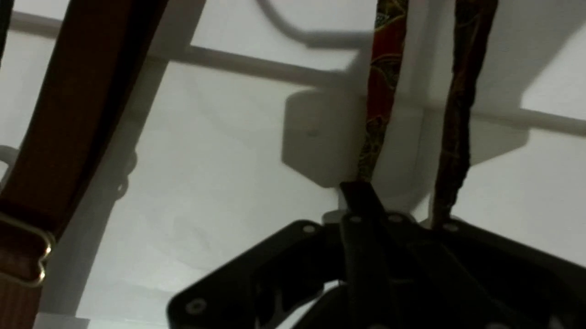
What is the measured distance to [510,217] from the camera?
0.197 metres

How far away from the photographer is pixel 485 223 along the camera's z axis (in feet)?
0.642

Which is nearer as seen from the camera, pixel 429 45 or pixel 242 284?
pixel 242 284

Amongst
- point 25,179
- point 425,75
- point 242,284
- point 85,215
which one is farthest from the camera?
point 425,75

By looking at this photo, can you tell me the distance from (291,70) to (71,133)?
0.113 meters

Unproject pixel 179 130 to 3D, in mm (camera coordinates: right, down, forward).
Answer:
(-61, -19, 177)

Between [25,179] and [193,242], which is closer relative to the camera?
[25,179]

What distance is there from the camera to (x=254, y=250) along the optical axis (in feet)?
0.354

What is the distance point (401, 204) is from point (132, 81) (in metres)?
0.151

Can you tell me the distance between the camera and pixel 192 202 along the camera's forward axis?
178 millimetres

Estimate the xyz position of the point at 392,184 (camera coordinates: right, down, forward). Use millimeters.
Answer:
(55, 10, 189)

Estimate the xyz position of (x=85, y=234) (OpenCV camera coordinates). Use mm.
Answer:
(-107, 35, 172)

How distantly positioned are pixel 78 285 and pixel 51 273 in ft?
0.048

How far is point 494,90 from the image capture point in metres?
0.200

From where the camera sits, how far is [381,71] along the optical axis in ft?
0.529

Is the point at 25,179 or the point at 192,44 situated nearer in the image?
the point at 25,179

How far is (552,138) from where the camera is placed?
19.9cm

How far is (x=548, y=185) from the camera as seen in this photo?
0.199m

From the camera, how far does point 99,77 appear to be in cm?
13.5

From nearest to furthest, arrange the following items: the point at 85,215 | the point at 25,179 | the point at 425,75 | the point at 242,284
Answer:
the point at 242,284 → the point at 25,179 → the point at 85,215 → the point at 425,75

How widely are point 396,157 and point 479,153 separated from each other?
1.97 inches

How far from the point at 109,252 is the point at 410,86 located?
0.186m

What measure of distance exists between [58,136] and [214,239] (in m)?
0.086
